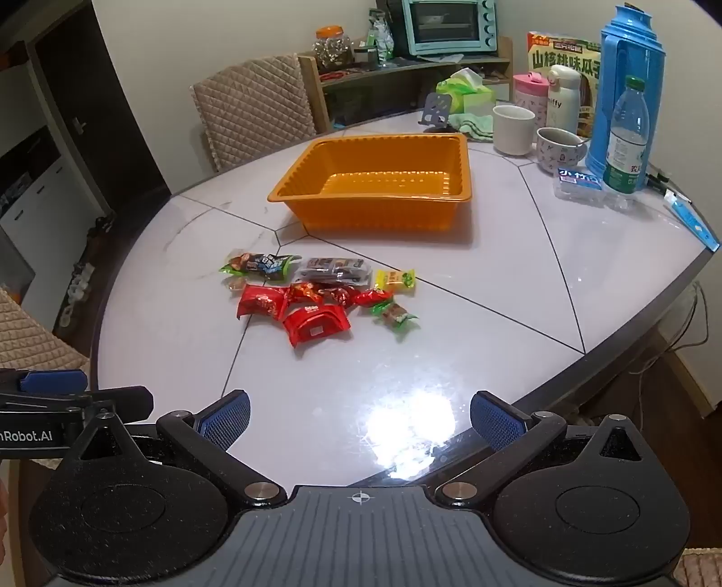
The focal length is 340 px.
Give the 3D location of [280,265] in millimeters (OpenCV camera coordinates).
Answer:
(-104, -60, 419)

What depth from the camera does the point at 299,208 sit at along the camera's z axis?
462mm

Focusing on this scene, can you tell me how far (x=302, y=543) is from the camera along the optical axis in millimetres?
44

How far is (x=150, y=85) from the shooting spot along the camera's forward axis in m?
1.00

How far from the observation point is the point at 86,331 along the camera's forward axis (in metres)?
1.56

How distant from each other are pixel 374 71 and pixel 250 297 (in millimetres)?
1097

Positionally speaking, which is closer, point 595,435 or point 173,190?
point 595,435

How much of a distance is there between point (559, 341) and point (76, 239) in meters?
3.13

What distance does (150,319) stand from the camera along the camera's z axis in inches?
17.10

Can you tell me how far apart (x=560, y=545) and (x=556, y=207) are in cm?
53.3

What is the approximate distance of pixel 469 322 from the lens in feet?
1.14

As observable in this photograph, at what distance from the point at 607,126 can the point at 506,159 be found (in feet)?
0.71

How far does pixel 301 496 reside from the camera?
0.183 feet

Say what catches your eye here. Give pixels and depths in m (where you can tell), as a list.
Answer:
- water bottle (627, 140)
- empty orange tray (375, 190)
- tall blue thermos (631, 54)
- tabletop (451, 325): 0.349 m
- snacks (316, 296): 0.386 m

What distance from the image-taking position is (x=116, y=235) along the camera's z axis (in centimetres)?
217.7

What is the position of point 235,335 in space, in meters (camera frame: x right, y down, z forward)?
(-0.152, 0.028, 0.388)

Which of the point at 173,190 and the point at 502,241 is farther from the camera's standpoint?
the point at 173,190

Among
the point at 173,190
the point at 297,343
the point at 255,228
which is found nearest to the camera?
the point at 297,343
